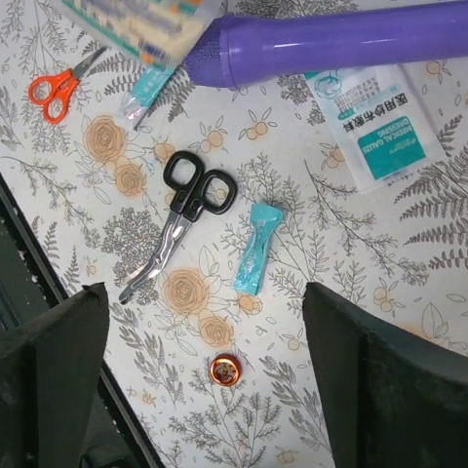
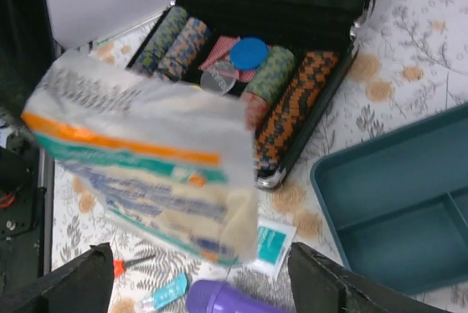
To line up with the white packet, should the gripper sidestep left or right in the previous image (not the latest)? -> right
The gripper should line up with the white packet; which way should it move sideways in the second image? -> left
